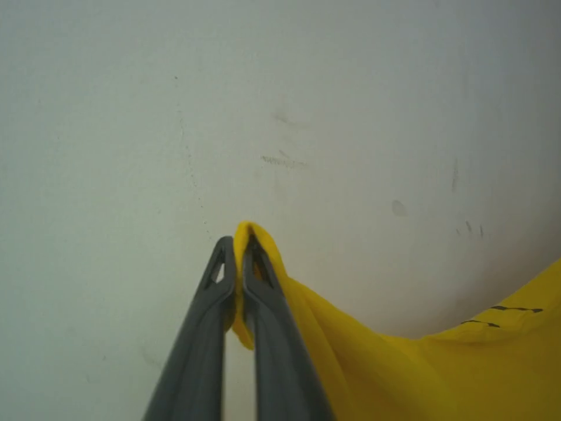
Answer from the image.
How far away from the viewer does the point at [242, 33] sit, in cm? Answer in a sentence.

From the viewpoint of this photo, the point at [242, 33] is 22.3 centimetres away.

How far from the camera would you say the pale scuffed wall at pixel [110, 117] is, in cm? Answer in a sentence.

The pale scuffed wall at pixel [110, 117] sits 19.9 centimetres from the camera.

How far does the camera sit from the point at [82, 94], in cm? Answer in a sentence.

Relative to the camera, the point at [82, 94] sits at a depth of 19.3 centimetres.

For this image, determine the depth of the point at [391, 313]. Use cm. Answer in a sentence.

From the lens, the point at [391, 313] is about 23.6 centimetres away.

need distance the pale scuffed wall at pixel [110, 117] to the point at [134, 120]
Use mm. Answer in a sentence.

As the crow flies, the pale scuffed wall at pixel [110, 117] to the point at [134, 120] is 17 millimetres.

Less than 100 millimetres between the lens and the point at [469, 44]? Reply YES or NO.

NO

